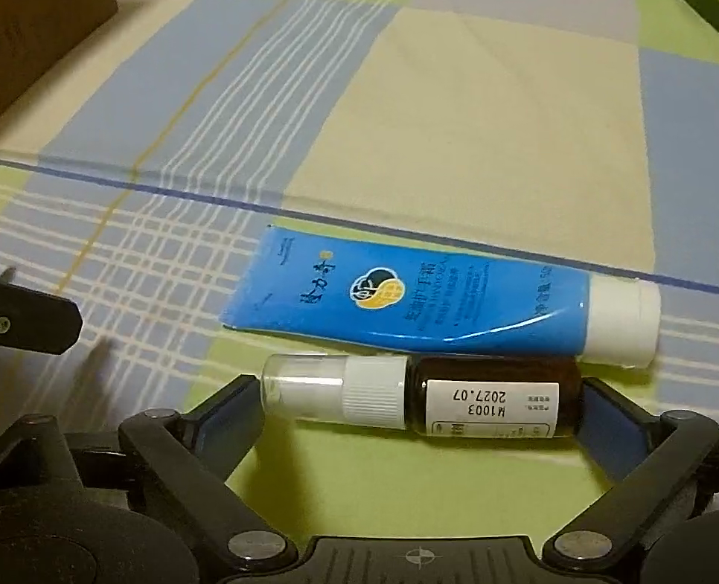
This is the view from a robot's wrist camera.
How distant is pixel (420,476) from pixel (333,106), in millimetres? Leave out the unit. 174
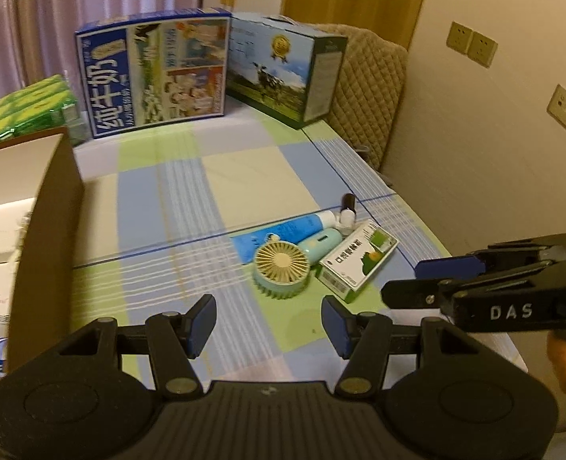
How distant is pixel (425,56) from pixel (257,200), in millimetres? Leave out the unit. 820
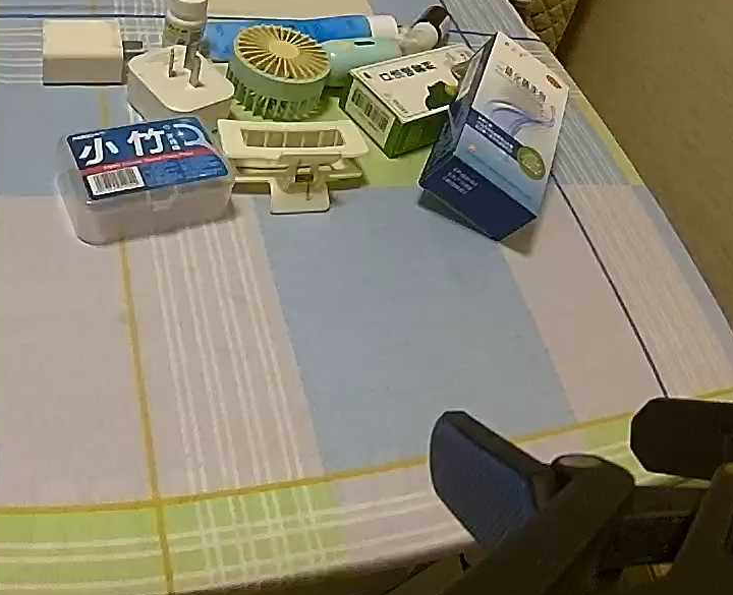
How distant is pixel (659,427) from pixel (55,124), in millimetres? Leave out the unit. 364
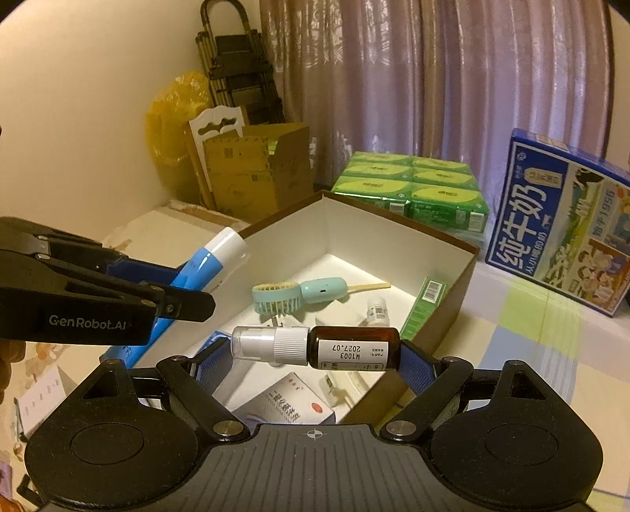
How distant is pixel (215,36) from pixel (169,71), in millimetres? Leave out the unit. 368
